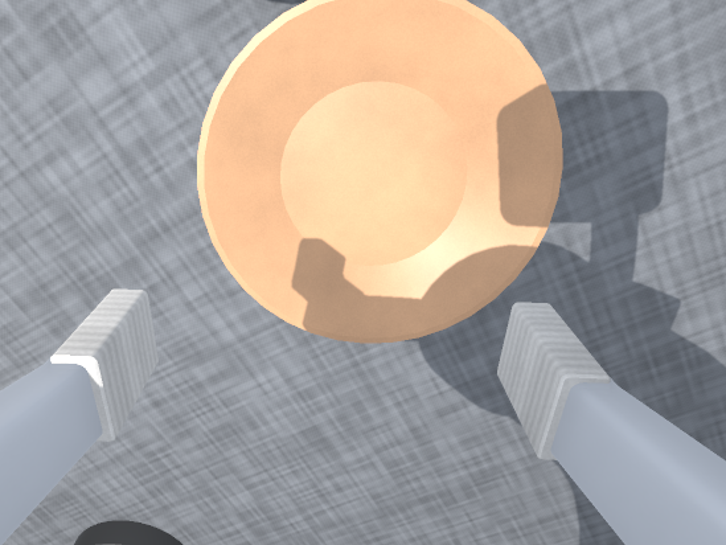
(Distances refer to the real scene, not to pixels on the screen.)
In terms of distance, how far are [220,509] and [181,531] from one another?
1.46 inches

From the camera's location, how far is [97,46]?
186mm

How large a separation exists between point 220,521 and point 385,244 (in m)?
0.23

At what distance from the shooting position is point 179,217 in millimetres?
219

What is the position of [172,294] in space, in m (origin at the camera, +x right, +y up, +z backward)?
(-0.102, -0.011, -0.236)

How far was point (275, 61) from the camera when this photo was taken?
17.7 centimetres

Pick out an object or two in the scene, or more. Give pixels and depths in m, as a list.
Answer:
- plate [380, 163]: 0.209 m

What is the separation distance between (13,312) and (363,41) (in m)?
0.23

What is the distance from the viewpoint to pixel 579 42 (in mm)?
197

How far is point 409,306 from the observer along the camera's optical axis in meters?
0.23

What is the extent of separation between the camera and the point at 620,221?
0.756 feet

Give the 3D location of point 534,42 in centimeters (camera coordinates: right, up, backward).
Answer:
(6.9, 9.4, -19.6)

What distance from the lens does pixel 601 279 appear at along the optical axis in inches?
9.57

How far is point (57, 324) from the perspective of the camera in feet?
0.79
